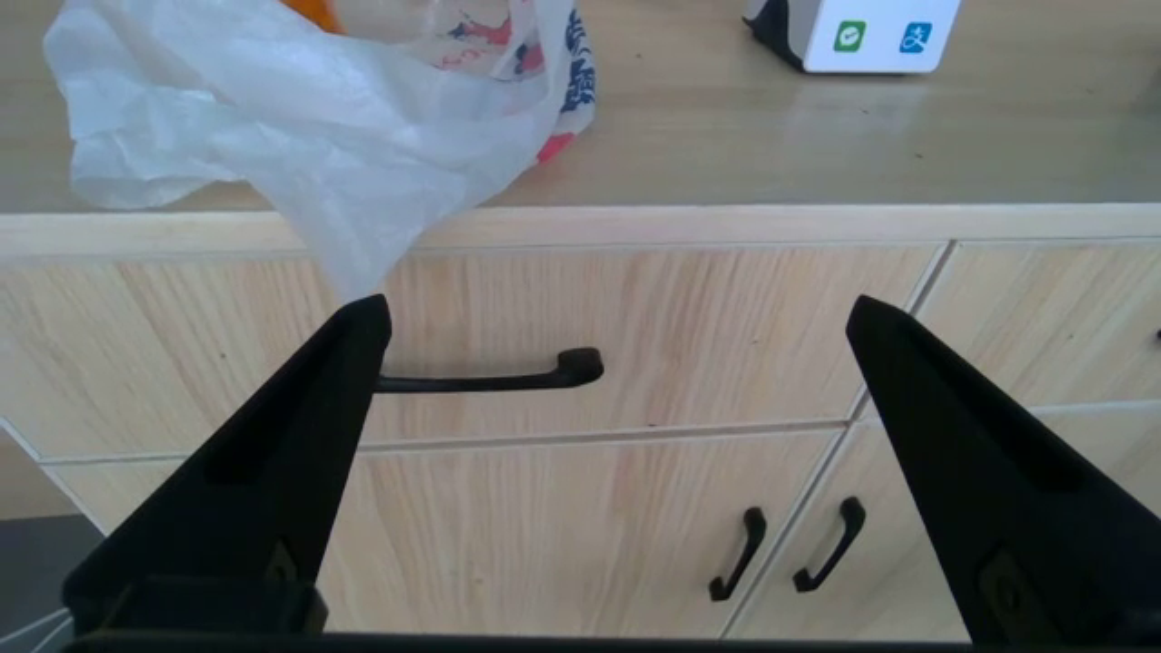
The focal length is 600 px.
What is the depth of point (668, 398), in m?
0.303
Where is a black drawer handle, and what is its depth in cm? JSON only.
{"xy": [485, 378], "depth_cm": 26.3}
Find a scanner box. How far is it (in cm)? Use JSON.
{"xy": [853, 33], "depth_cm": 34.8}
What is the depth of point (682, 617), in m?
0.518
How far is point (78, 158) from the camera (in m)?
0.164
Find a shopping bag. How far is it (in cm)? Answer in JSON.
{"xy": [311, 109], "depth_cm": 16.4}
